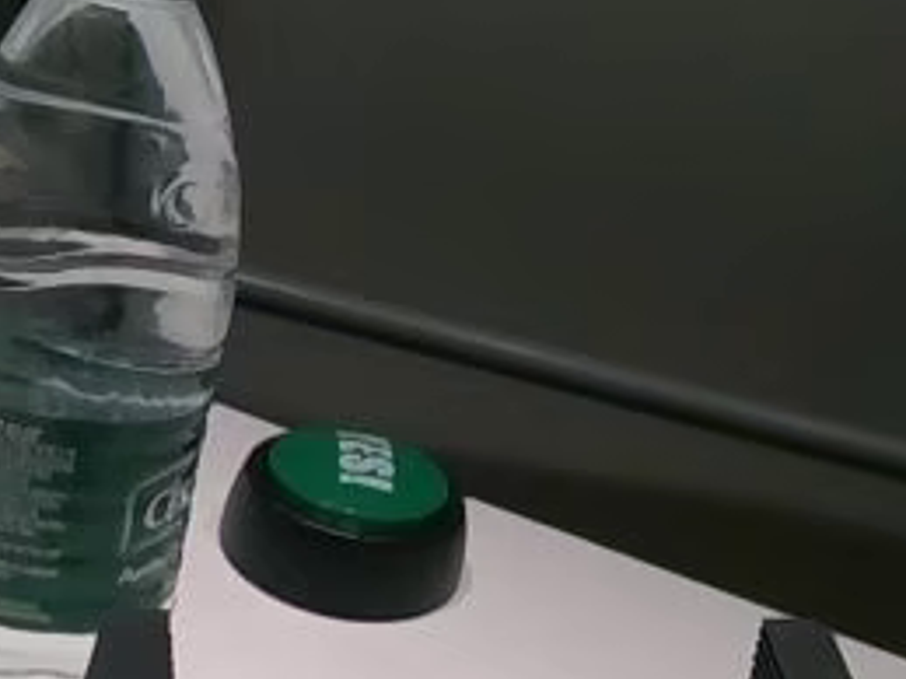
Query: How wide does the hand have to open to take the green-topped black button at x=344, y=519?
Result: approx. 0.081 m
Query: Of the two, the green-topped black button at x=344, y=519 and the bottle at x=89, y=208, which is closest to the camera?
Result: the bottle
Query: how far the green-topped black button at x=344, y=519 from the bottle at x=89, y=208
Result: approx. 0.201 m
